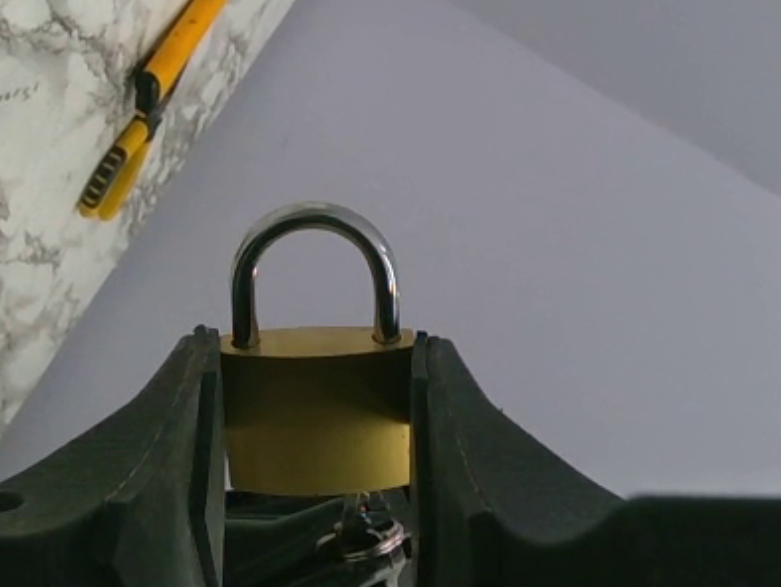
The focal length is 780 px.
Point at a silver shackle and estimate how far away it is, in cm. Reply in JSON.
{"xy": [241, 291], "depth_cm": 14.5}
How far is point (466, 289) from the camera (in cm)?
86.2
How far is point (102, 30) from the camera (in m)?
0.473
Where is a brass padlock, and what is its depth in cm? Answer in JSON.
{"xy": [316, 394], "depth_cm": 14.0}
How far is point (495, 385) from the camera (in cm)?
84.3
